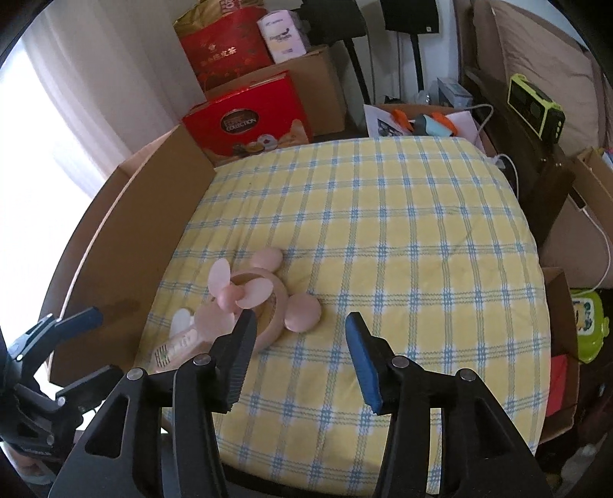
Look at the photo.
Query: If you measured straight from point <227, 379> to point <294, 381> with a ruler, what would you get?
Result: 0.111m
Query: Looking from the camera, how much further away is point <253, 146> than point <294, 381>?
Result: 0.461m
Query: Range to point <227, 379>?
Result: 0.070m
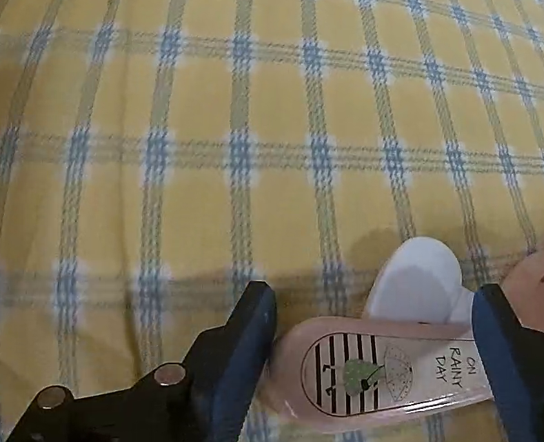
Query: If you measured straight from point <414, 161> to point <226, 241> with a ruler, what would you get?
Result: 0.080m
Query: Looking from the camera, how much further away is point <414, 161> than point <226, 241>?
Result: 0.023m
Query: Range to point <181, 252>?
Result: 0.133m
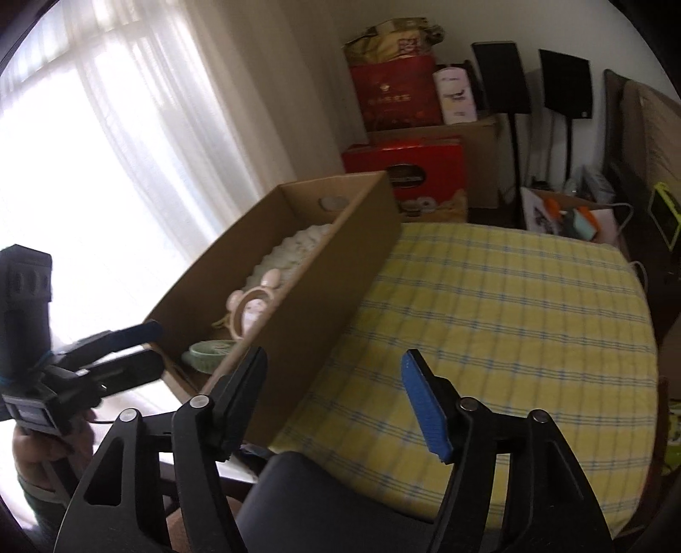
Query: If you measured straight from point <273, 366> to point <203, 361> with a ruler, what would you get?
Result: 0.110m
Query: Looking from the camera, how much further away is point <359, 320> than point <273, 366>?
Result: 0.095m
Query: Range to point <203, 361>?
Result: 0.275m
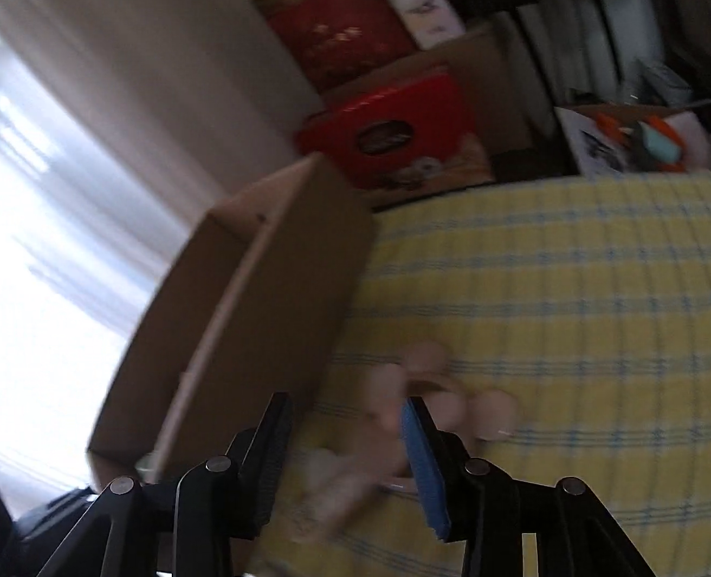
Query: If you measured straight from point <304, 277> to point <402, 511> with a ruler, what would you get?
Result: 0.195m
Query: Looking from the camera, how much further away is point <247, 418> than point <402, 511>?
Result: 0.042m
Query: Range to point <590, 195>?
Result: 0.241m
